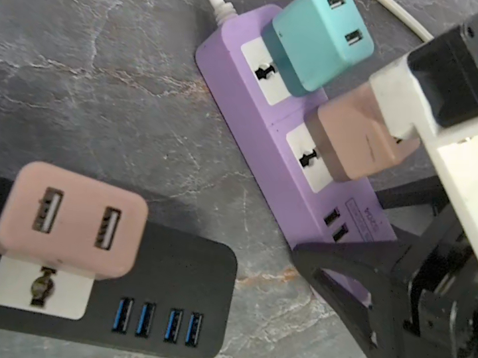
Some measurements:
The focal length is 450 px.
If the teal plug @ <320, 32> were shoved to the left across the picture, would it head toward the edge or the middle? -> The middle
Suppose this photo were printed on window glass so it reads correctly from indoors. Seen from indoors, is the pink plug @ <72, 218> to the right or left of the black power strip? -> Left
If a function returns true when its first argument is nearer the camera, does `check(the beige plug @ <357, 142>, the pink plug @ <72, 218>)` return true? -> No
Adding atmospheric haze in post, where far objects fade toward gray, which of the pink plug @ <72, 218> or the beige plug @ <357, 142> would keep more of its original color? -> The pink plug
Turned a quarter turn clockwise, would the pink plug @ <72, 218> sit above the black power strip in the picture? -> Yes
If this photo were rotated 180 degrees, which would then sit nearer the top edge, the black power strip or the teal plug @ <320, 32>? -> The black power strip
